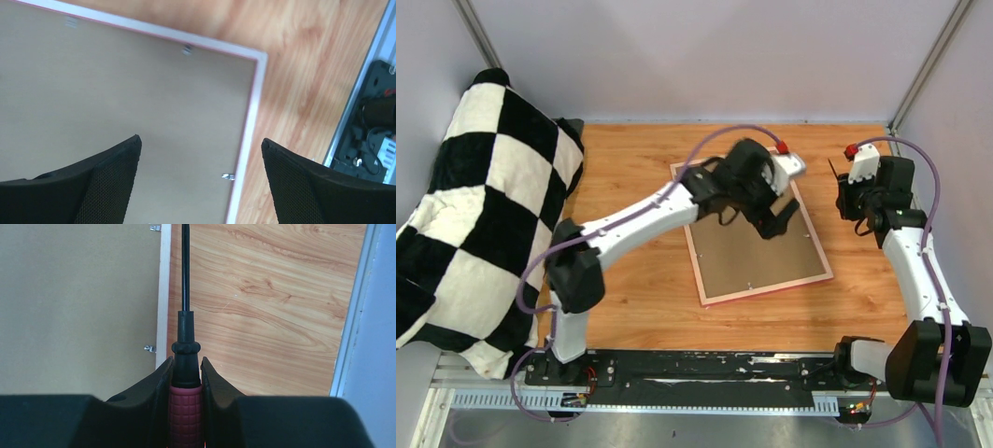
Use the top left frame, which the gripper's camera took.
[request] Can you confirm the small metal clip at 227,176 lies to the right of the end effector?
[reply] Yep.
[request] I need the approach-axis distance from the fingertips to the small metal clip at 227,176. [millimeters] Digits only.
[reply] 52
